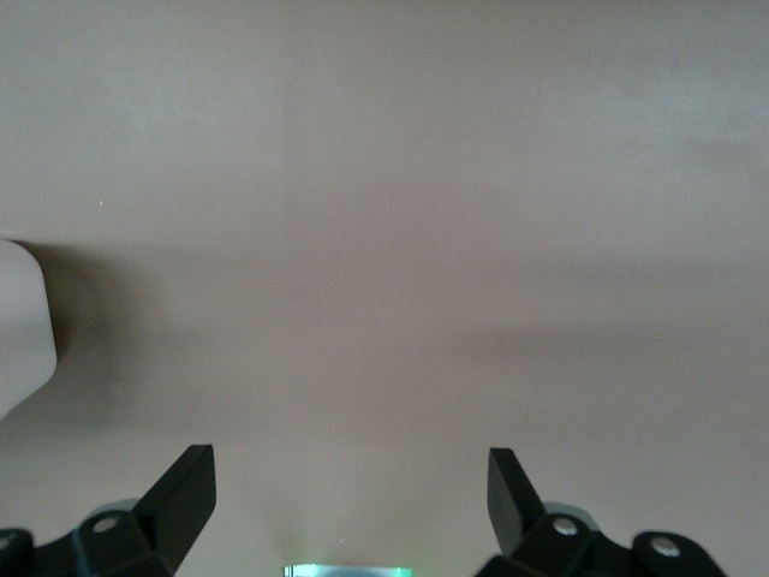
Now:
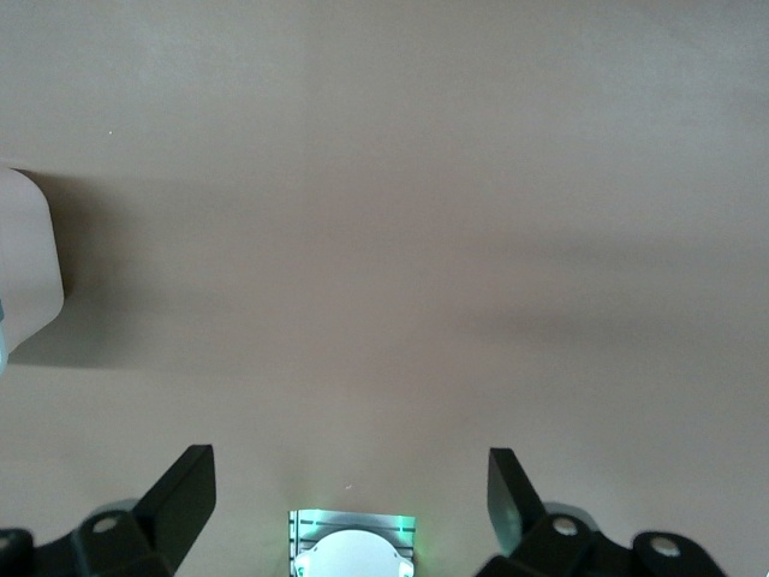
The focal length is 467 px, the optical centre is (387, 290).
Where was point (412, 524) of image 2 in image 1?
[410, 575]
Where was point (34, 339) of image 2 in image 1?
[28, 402]
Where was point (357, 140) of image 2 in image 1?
[335, 200]
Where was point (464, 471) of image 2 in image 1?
[458, 519]
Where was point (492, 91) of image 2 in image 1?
[460, 150]
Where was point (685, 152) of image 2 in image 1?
[650, 197]
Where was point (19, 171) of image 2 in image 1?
[14, 241]
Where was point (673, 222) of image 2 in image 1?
[645, 264]
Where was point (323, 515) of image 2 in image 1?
[318, 570]
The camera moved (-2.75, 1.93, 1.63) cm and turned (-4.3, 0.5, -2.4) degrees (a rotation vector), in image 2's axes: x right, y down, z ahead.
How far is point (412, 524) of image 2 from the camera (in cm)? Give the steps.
Same point in image 1: (410, 575)
Lens distortion: small
With the camera's turn undone = (410, 575) rotated by (4.3, -0.5, 2.4) degrees = (394, 529)
Disparity in x = 394 - 412 = -18 px
Pixels from centre = 394 - 387 = 7 px
Depth = (focal length * move right - pixels from centre * move ahead) / disparity = (467 * (-2.75) - 7 * 1.63) / (-18) = (-1284.25 - 11.41) / (-18) = -1295.66 / (-18) = 72.0 cm
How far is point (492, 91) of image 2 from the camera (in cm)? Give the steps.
Same point in image 1: (460, 150)
Lens distortion: small
With the camera's turn undone = (460, 150) rotated by (4.3, -0.5, 2.4) degrees = (464, 114)
Disparity in x = 464 - 492 = -28 px
Pixels from centre = 464 - 387 = 77 px
Depth = (focal length * move right - pixels from centre * move ahead) / disparity = (467 * (-2.75) - 77 * 1.63) / (-28) = (-1284.25 - 125.51) / (-28) = -1409.76 / (-28) = 50.3 cm
